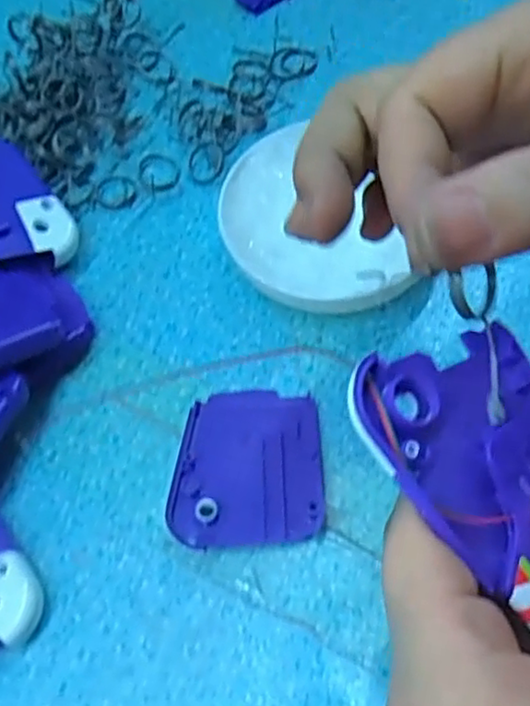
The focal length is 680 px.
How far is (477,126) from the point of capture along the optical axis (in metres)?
0.159

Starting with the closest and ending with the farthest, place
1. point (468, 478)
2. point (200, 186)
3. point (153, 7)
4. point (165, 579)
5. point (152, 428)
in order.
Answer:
point (468, 478)
point (165, 579)
point (152, 428)
point (200, 186)
point (153, 7)

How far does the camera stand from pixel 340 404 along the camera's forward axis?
0.837 ft

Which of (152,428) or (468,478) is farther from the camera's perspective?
(152,428)

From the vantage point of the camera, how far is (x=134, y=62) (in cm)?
35.4

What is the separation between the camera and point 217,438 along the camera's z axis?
248 mm

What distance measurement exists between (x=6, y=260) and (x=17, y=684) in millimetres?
155

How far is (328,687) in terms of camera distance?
209mm

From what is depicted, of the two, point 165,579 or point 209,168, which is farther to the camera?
point 209,168

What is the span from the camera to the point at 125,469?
25.3 cm

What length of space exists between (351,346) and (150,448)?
8.7cm

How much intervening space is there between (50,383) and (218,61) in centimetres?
19.0

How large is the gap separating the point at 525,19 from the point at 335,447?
148 millimetres

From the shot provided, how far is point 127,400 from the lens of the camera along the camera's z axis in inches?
10.46

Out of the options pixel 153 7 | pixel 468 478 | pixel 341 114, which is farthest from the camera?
pixel 153 7

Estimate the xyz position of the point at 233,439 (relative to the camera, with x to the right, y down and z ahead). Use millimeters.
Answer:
(-11, 32, 248)

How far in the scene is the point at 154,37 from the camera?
14.35 inches

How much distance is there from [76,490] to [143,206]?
0.428 ft

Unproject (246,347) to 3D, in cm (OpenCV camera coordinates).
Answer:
(-0.7, -0.2, 27.3)

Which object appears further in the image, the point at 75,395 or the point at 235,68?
the point at 235,68

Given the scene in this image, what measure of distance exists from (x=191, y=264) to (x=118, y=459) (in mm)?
89

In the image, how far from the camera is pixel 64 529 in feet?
0.802

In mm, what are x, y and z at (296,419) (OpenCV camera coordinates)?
(12, 25, 252)
